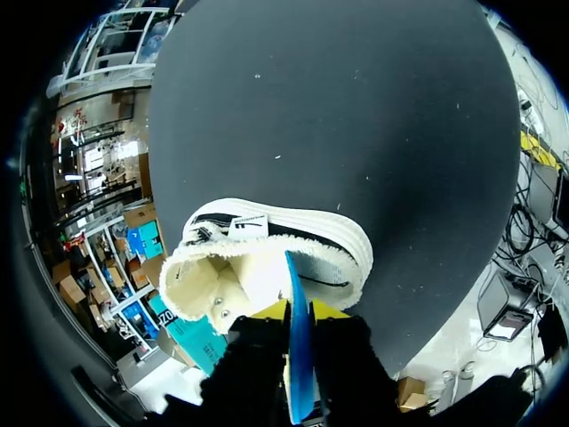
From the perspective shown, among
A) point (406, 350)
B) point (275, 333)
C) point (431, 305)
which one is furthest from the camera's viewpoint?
point (406, 350)

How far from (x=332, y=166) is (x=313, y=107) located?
2.20 inches

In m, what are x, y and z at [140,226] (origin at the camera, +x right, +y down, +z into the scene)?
(-1.169, -0.009, 1.035)

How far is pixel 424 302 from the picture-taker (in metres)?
0.142

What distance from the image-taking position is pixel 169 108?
0.254m

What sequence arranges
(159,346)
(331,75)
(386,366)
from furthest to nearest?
1. (159,346)
2. (386,366)
3. (331,75)

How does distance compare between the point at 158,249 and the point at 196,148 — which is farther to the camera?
the point at 158,249

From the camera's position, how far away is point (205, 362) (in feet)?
1.451

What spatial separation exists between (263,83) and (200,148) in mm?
142

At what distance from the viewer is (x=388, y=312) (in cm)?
16.7

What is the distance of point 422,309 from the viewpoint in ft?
0.474

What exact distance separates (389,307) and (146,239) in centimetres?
156.8

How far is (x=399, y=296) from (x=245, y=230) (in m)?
0.157

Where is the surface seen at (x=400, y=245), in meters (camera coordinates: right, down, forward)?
(0.087, 0.015, 0.140)

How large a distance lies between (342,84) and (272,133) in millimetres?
82

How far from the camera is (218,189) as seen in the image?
0.238 metres

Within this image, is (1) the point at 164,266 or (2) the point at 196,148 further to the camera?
(2) the point at 196,148

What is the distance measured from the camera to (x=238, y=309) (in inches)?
6.76

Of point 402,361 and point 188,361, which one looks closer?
point 402,361

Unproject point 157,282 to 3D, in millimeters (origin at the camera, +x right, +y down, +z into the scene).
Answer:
(-1170, 460, 1198)

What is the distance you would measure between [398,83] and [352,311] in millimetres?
227

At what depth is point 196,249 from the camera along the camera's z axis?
123 millimetres

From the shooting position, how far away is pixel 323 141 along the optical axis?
0.471ft
